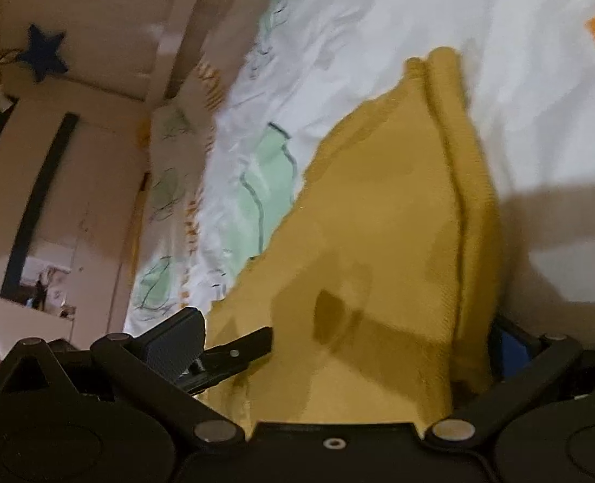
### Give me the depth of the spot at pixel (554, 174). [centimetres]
Approximately 10.1 cm

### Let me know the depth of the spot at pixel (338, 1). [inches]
Approximately 12.5 in

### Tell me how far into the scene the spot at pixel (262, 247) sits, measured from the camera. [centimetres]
Approximately 39.8 cm

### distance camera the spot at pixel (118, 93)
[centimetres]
Approximately 134.5 cm

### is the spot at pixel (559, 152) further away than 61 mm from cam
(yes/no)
Yes

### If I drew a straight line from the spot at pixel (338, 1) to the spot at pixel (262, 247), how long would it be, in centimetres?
Approximately 24.5 cm

